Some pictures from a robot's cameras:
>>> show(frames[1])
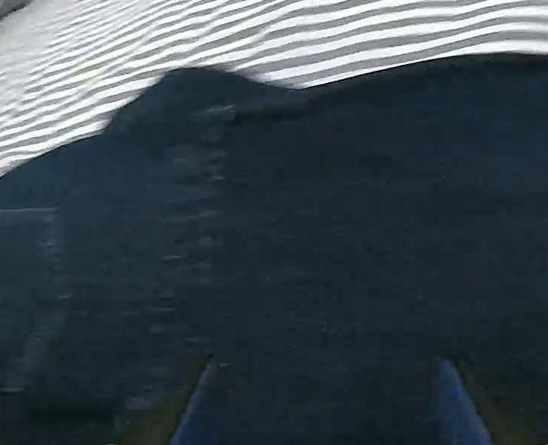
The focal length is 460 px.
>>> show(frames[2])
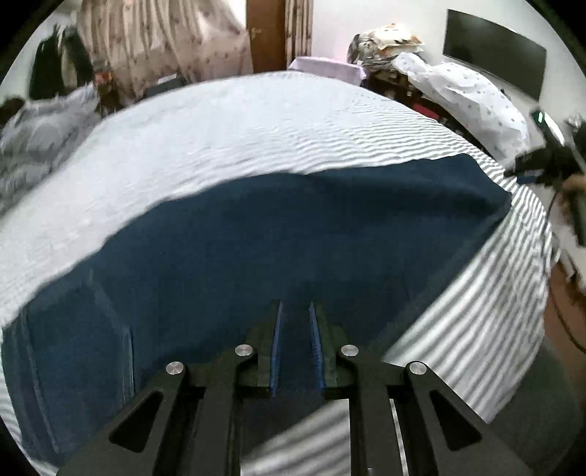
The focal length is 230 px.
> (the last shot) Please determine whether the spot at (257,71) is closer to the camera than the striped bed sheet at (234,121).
Nope.
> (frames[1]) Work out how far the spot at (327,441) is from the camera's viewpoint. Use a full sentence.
From where the picture was taken, the spot at (327,441) is about 0.162 meters away.
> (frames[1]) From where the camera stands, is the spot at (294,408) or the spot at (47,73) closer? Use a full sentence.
Depth-wise, of the spot at (294,408) and the spot at (47,73), the nearer is the spot at (294,408).
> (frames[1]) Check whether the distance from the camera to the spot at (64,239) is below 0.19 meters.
Nope.
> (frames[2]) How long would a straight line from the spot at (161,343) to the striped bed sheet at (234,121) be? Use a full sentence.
As the crow flies, the spot at (161,343) to the striped bed sheet at (234,121) is 0.503 meters.
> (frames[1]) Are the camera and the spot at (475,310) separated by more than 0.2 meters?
Nope.
